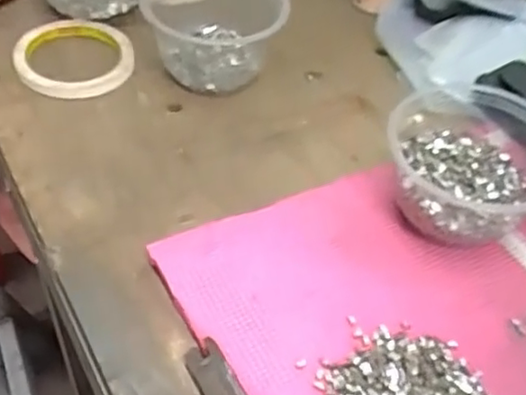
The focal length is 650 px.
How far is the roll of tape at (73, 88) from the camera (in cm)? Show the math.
Edges: (11, 59), (135, 59)
True size: about 10.4 cm
Size in the image = 135 - 11 = 124 px
Depth = focal length * true size / size in the image = 650 * 10.4 / 124 = 54.5 cm
